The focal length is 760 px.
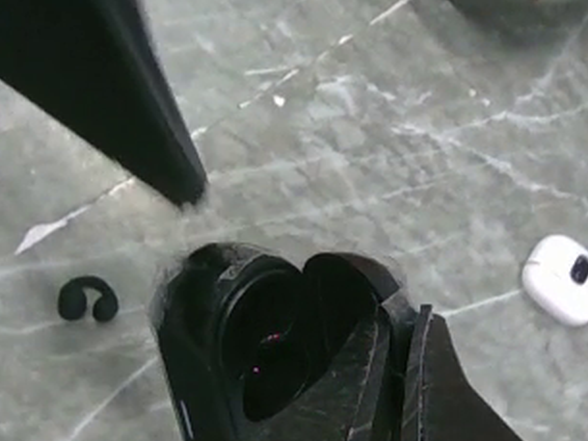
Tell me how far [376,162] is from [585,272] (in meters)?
0.139

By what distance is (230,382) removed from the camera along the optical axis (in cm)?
13.9

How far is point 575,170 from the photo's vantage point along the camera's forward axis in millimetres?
467

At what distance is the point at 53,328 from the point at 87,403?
1.53 inches

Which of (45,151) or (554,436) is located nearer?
(45,151)

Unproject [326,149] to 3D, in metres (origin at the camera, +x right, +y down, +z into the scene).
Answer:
(0.019, -0.040, 0.429)

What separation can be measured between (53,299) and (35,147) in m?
0.074

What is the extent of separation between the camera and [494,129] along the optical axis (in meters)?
0.457

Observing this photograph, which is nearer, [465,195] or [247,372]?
[247,372]

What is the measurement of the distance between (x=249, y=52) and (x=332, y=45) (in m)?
0.048

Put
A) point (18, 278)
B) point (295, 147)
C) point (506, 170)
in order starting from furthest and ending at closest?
point (506, 170) > point (295, 147) > point (18, 278)

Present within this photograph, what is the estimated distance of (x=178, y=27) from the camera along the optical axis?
421mm

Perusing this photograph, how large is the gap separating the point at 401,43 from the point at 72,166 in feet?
0.649

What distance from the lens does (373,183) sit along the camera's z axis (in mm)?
431

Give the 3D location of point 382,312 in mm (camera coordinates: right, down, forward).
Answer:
(15, 16, 130)

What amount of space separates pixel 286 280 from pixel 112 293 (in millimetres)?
260

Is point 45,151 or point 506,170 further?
point 506,170

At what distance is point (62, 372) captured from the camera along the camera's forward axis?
1.233 ft

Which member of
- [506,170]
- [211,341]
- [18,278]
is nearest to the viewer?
[211,341]

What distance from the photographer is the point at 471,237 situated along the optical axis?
44.0 centimetres

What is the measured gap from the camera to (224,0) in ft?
1.414

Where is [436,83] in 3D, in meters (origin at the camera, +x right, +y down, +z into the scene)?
(0.086, -0.083, 0.454)

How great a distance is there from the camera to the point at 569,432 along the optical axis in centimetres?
43.1
